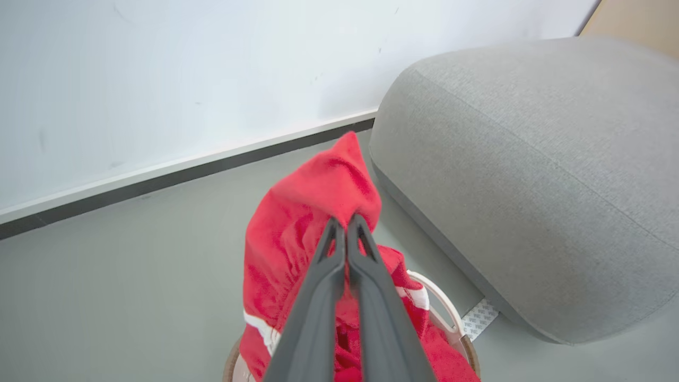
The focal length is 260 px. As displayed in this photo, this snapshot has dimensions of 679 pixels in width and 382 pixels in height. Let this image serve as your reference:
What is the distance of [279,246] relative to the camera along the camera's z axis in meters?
0.113

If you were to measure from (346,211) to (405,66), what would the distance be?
81.8 centimetres

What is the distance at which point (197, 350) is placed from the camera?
421 millimetres

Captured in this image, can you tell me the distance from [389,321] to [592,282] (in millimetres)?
409

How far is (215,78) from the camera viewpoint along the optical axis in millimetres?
517

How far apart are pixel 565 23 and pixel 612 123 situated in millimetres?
1142

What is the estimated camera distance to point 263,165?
2.334 ft

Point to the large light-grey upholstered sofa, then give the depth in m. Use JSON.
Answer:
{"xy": [530, 158], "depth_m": 0.350}

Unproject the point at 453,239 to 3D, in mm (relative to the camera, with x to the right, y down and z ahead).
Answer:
(217, 67, 484)

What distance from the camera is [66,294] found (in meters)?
0.443

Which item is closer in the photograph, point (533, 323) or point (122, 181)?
point (533, 323)

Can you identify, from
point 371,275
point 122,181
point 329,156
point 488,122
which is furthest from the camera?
point 122,181

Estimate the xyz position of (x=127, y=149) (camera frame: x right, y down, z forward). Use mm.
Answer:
(-438, -111, 518)

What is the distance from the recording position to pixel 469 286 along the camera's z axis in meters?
0.553

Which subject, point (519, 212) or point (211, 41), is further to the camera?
point (211, 41)

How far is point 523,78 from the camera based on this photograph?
0.418 meters

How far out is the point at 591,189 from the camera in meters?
0.310

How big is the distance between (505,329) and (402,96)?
50.5 centimetres
